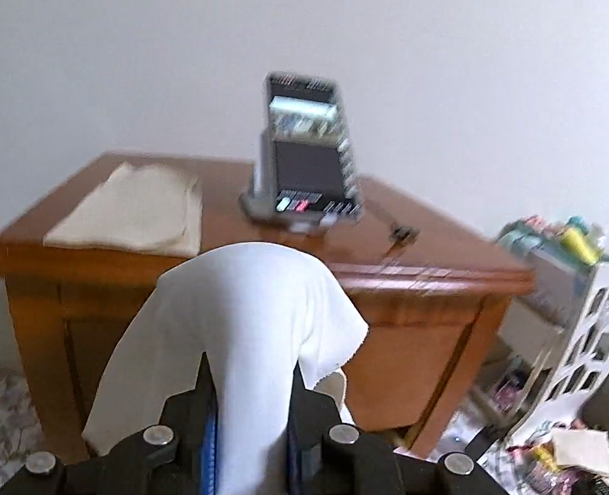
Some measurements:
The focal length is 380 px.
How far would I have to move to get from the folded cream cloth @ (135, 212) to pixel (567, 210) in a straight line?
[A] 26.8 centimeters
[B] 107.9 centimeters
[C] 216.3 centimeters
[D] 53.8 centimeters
B
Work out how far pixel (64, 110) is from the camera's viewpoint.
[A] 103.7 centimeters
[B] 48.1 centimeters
B
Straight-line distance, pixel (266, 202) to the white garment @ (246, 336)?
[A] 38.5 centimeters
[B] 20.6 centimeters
B
